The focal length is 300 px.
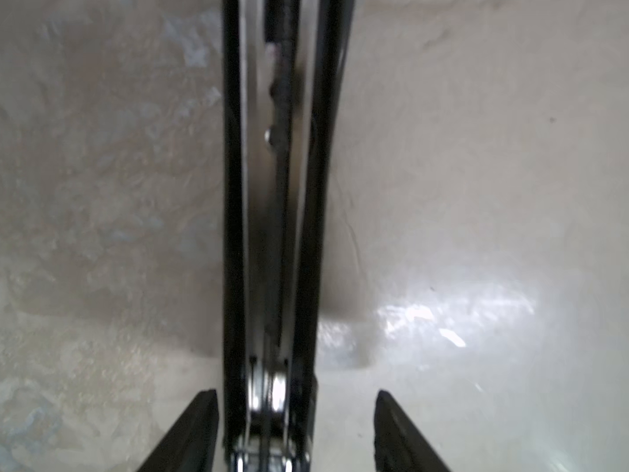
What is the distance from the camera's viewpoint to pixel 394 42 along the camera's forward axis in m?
0.076

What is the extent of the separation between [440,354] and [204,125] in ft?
0.337

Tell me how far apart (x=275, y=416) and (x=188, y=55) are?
0.316 ft

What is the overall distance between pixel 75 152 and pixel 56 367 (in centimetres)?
8.1

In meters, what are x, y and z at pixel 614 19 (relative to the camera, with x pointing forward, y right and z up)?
(0.076, 0.070, 0.047)

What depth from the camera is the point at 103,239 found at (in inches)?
3.59

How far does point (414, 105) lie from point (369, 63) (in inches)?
0.61

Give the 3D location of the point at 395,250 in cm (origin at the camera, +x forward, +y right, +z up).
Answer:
(9.3, 2.4, -0.4)

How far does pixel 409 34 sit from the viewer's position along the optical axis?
0.075 m

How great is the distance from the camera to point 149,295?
0.320 ft

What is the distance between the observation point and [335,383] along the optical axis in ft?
0.360

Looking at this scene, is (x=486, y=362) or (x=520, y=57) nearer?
(x=520, y=57)

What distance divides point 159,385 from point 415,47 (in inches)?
5.27

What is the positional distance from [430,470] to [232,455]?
55 mm

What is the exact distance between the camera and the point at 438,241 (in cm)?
9.2

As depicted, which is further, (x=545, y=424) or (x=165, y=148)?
(x=545, y=424)

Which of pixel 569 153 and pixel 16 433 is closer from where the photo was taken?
pixel 569 153

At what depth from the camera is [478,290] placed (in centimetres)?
9.8

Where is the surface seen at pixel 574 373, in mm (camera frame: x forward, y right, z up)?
(108, 88, -44)

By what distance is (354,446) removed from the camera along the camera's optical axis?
0.120m

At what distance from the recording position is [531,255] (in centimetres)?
9.4
